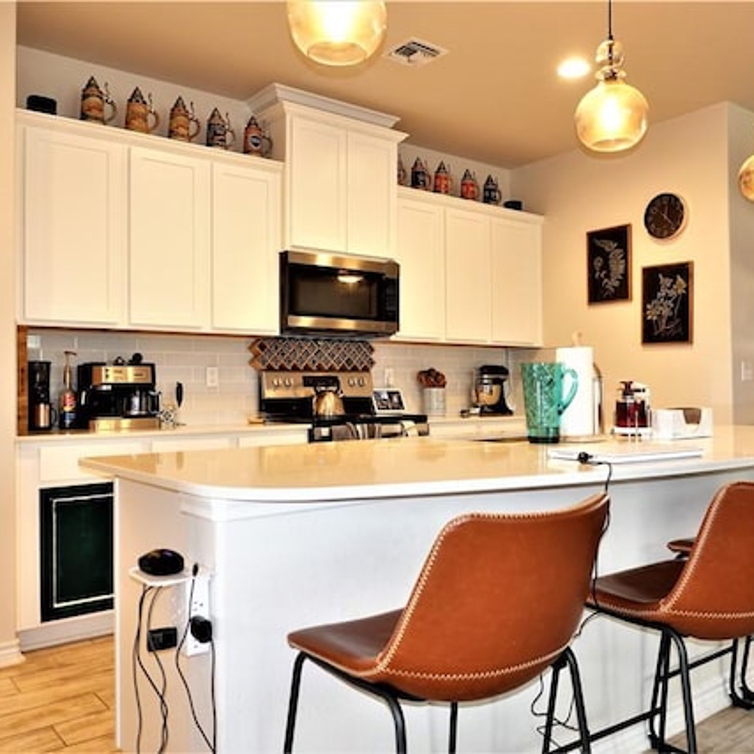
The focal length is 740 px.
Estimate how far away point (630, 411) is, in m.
2.207
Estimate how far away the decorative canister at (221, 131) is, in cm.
403.9
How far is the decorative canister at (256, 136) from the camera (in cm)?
416.8
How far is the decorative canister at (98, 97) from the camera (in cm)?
362.5
